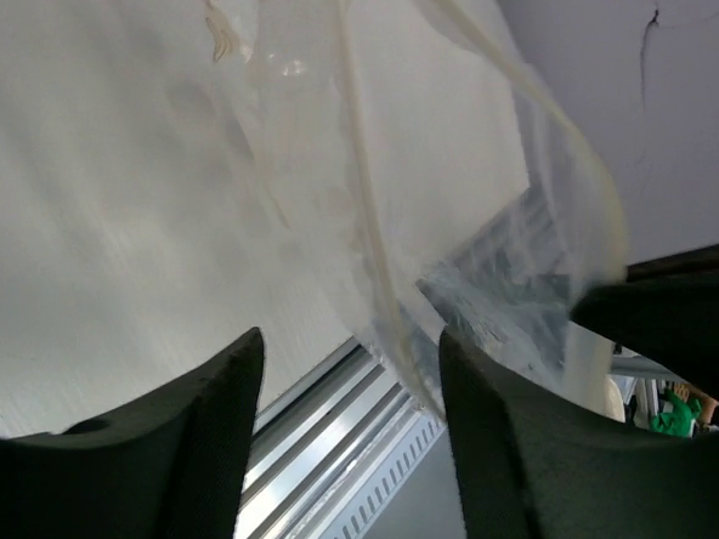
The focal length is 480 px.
**Question:** Range to the spot at pixel 5,305?
**Answer:** 0.212 m

**Question:** How far away does the spot at pixel 327,273 sit from the point where this was shot?
**Answer:** 0.370 m

**Question:** How far is it from the spot at pixel 327,273 over to the spot at pixel 5,305?
**Answer:** 0.209 m

**Question:** Could you tell me how far apart the spot at pixel 281,257 and the spot at pixel 149,79 really are?
**Answer:** 0.136 m

**Question:** How far away from the viewer does the spot at pixel 149,79 sit?
**Answer:** 0.264 m

**Question:** In this image, is the spot at pixel 522,495 over 0.2 m away from the camera?
**Answer:** no

**Question:** Give me the depth of the spot at pixel 479,370.
**Answer:** 0.106 m

**Question:** what is distance of the spot at pixel 249,213 to the camera
**Answer:** 0.314 m

